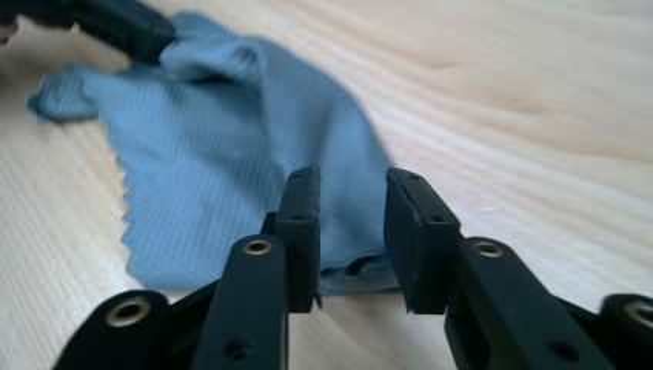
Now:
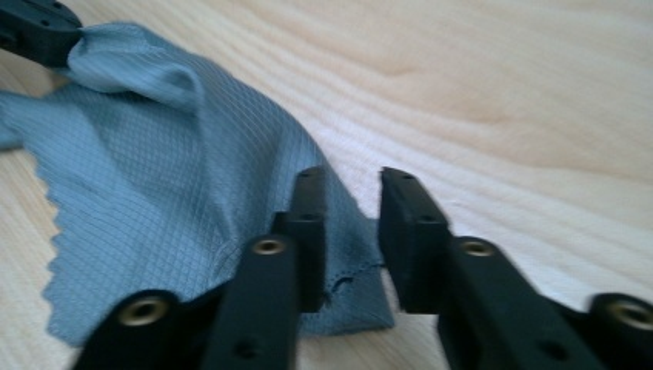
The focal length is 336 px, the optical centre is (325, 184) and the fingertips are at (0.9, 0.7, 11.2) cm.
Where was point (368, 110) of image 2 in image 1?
[413, 97]
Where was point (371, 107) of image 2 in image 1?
[416, 95]
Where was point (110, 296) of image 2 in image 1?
[180, 246]
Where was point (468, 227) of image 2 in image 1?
[511, 204]
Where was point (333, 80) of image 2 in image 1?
[380, 70]
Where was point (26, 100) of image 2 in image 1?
[105, 75]
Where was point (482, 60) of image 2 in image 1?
[522, 58]
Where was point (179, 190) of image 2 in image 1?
[238, 159]
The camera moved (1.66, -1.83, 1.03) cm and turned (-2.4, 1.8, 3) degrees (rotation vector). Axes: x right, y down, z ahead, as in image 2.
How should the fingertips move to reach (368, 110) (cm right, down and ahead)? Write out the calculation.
Same point in image 1: (413, 97)
Lens distortion: small
Without the rotation = (413, 97) rotated by (2.4, -1.8, -3) degrees = (398, 78)
Shift in y = 78 − 110 = -32 px
Pixels from centre = 78 − 184 = -106 px
Depth = (focal length × move down − pixels from centre × move ahead) / shift = (336 × (-1.83) − (-106) × 1.03) / (-32) = (-614.88 − (-109.18)) / (-32) = -505.7 / (-32) = 15.8 cm
Right of the camera = (x − centre x) × depth / focal length = (368 − 325) × 15.8 / 336 = 2.0 cm
Down from the camera = (y − centre y) × depth / focal length = (110 − 184) × 15.8 / 336 = -3.5 cm
From the fingertips = (right, down, depth) − fingertips = (2.0, -3.5, 15.8) − (0.9, 0.7, 11.2) = (1.1, -4.2, 4.6) cm
Would closing now pinch that exact spot? no
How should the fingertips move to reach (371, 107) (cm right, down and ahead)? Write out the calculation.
Same point in image 1: (416, 95)
Lens distortion: small
Without the rotation = (416, 95) rotated by (2.4, -1.8, -3) degrees = (401, 76)
Shift in y = 76 − 107 = -31 px
Pixels from centre = 76 − 184 = -108 px
Depth = (focal length × move down − pixels from centre × move ahead) / shift = (336 × (-1.83) − (-108) × 1.03) / (-31) = (-614.88 − (-111.24)) / (-31) = -503.64 / (-31) = 16.2 cm
Right of the camera = (x − centre x) × depth / focal length = (371 − 325) × 16.2 / 336 = 2.2 cm
Down from the camera = (y − centre y) × depth / focal length = (107 − 184) × 16.2 / 336 = -3.7 cm
From the fingertips = (right, down, depth) − fingertips = (2.2, -3.7, 16.2) − (0.9, 0.7, 11.2) = (1.3, -4.4, 5.0) cm
Would closing now pinch that exact spot? no
